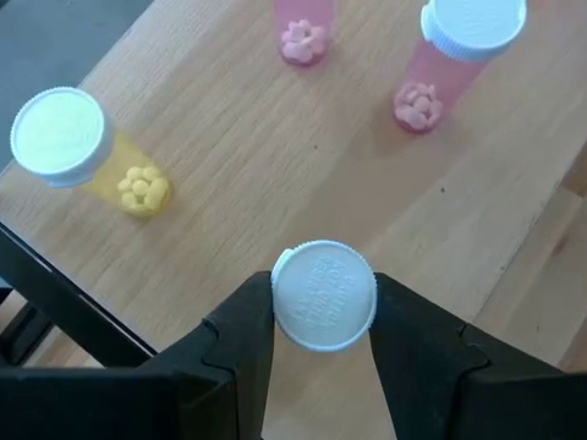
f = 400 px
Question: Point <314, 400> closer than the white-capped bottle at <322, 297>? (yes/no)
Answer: no

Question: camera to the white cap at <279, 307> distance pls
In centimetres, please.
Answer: 9.1 centimetres

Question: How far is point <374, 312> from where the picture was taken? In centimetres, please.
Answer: 9.3 centimetres

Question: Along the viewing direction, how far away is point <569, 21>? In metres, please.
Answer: 0.171 metres

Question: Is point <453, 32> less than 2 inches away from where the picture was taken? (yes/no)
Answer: no

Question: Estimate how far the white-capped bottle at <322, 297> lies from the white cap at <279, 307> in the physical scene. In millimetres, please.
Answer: 10 millimetres

